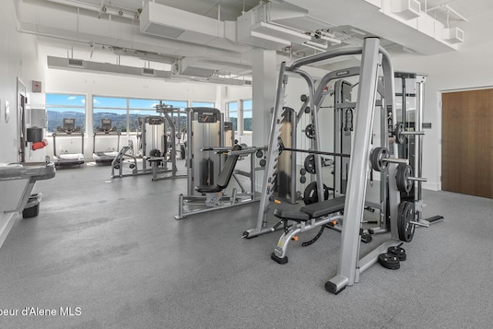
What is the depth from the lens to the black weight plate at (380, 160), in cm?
257.0
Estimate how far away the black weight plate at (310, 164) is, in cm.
389.5
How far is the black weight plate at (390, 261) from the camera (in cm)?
268.2
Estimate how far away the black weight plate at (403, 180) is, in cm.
288.5
